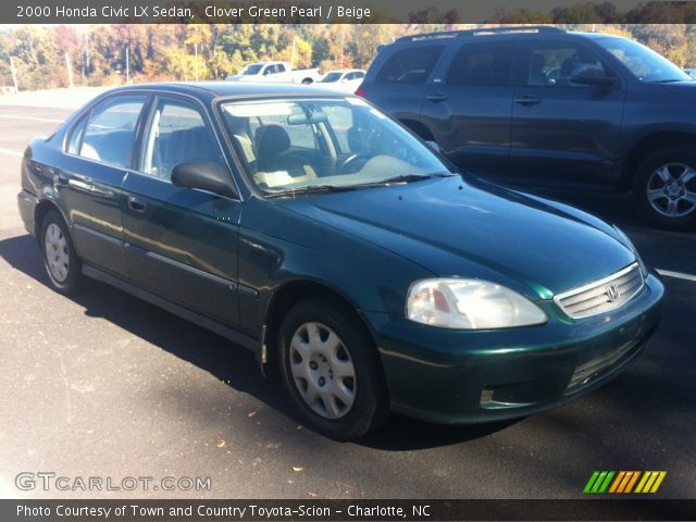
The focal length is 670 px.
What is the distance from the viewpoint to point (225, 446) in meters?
3.16

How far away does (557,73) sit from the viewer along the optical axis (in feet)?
23.6

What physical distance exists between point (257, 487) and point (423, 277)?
114 centimetres

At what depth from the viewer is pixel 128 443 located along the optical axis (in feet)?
10.5

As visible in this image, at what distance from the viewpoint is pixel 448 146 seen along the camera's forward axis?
789cm

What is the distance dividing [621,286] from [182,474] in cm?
220

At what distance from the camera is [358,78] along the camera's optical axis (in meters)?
35.8

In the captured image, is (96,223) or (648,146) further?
(648,146)

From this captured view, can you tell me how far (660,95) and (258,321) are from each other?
5.08 meters

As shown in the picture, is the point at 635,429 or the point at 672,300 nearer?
the point at 635,429

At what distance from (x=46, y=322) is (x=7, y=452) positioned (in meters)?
1.72

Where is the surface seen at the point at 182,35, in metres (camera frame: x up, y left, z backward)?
(19.14, 14.07, -57.12)

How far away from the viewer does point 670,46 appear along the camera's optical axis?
35.9 m

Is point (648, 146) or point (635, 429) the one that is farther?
point (648, 146)

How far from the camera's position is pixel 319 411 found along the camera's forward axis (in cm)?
327

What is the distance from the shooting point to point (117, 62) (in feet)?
221

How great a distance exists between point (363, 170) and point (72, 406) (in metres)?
2.07

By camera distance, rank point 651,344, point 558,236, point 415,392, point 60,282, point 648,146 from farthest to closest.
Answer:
point 648,146
point 60,282
point 651,344
point 558,236
point 415,392

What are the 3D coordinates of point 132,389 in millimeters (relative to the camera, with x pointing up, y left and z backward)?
(-709, 1188, -3705)

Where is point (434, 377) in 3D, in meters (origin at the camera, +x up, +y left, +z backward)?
(-0.48, -0.35, -2.75)

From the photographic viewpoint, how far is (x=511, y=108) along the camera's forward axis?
24.1 ft

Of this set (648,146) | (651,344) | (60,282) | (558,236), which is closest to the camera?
(558,236)

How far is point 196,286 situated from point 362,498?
1.60 m
